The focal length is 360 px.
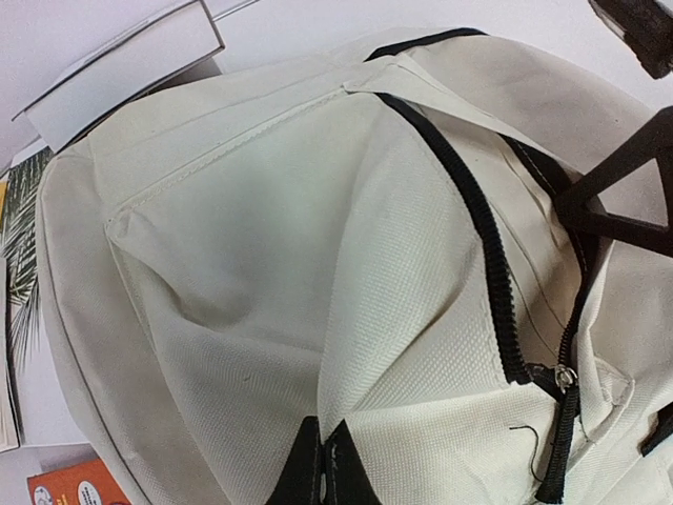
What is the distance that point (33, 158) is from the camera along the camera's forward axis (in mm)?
249

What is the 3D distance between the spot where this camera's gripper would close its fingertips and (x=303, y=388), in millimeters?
37

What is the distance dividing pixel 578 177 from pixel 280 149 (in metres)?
0.17

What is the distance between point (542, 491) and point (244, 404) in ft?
0.46

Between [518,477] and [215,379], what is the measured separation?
13.8cm

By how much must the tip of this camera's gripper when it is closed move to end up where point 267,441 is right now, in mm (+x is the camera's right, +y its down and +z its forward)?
(-23, 20, 25)

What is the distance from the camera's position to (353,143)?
0.18 metres

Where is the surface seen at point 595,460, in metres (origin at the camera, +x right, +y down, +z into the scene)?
(0.139, 0.111, 0.126)

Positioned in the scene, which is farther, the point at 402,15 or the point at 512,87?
the point at 402,15

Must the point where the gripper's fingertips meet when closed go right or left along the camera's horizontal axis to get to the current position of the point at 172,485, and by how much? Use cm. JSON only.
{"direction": "left", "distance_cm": 5.9}

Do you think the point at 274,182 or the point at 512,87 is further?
the point at 512,87

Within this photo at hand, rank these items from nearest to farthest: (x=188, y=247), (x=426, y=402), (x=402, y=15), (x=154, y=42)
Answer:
(x=426, y=402)
(x=188, y=247)
(x=154, y=42)
(x=402, y=15)

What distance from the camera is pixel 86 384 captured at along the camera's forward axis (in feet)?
0.39

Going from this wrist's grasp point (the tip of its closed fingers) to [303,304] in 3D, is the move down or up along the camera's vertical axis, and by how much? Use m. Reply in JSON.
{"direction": "up", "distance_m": 0.026}

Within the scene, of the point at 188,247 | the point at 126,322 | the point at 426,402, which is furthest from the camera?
the point at 188,247

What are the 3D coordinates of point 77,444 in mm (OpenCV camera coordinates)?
(-150, 119, 156)

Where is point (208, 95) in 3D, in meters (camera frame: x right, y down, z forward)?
(-0.073, -0.093, 0.199)

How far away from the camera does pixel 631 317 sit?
0.15 metres

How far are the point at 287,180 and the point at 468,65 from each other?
0.17 m

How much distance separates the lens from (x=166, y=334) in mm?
143

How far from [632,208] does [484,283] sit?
147 millimetres

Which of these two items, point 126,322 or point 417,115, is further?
point 417,115

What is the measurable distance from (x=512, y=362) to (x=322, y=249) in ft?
0.32

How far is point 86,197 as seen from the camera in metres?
0.16

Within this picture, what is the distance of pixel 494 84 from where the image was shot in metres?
0.22

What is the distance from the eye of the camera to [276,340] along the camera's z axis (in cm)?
14.5

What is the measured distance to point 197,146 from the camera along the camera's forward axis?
0.18m
